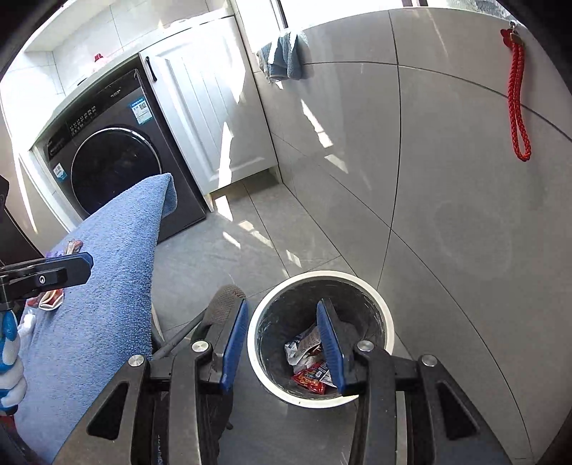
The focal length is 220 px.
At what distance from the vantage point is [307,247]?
2.707 ft

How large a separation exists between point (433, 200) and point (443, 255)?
0.09 meters

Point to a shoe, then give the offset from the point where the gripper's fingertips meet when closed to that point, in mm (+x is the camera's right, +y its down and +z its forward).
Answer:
(223,300), offset (-177, 120, 510)

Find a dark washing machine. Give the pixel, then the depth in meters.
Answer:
[107, 161], 0.656 meters

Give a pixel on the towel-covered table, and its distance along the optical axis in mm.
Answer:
(107, 286), 224 mm

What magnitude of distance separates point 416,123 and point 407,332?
1.575 ft

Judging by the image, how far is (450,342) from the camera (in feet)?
0.98

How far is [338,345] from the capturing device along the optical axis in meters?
0.08

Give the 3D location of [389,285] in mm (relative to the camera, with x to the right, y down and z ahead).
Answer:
(265, 89, 494)

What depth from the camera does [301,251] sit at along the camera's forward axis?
0.82 meters

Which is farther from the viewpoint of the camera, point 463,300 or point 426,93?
point 463,300

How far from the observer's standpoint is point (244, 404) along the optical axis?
0.50 meters

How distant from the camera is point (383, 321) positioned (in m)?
0.33

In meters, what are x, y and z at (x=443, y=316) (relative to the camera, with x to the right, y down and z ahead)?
(0.297, 0.124, 0.310)

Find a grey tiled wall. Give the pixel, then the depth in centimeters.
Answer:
(447, 179), 21.0 centimeters

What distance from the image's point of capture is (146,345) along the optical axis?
0.20 meters

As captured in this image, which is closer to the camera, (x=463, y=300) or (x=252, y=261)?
(x=463, y=300)

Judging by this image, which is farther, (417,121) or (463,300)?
(463,300)

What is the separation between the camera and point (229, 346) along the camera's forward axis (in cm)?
8.0

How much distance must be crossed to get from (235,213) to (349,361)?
1046 millimetres

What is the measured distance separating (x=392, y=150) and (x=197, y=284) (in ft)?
2.60

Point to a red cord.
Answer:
(517, 97)
